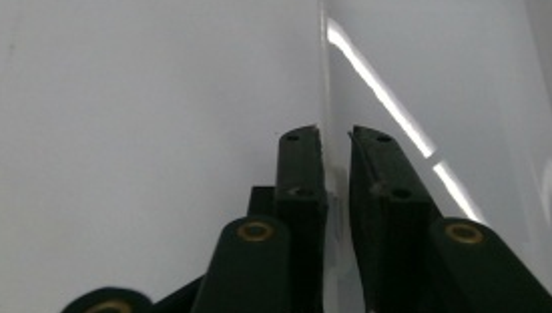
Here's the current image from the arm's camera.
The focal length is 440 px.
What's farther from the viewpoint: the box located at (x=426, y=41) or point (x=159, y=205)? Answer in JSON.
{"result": "box located at (x=426, y=41)"}
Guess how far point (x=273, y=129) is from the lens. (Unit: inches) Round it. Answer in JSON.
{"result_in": 5}
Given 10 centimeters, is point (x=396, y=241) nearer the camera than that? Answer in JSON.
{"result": true}
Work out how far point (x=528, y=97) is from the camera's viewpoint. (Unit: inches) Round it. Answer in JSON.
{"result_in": 6}
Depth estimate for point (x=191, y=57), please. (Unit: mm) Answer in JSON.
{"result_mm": 135}
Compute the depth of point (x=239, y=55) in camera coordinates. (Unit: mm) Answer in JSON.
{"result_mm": 135}
